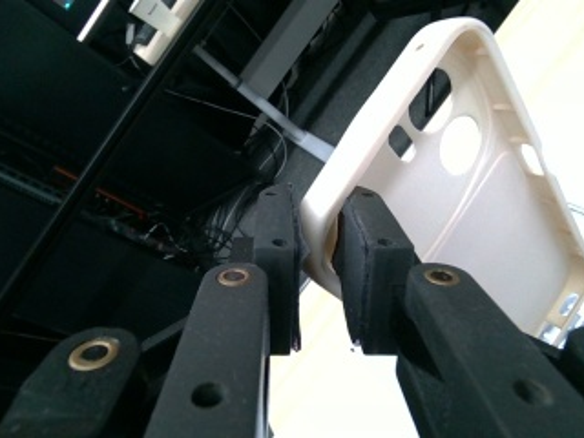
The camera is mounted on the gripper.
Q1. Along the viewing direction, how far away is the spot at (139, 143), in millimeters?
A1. 1523 mm

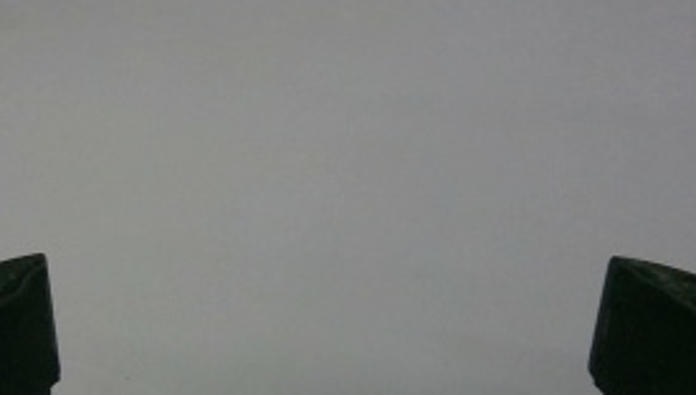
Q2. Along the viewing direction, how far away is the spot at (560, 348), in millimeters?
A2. 148 mm

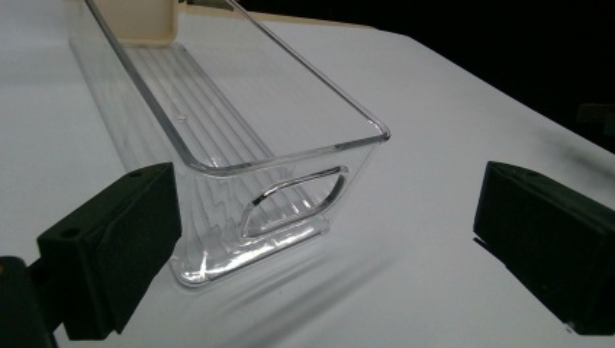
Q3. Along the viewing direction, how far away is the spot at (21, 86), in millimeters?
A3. 197 mm

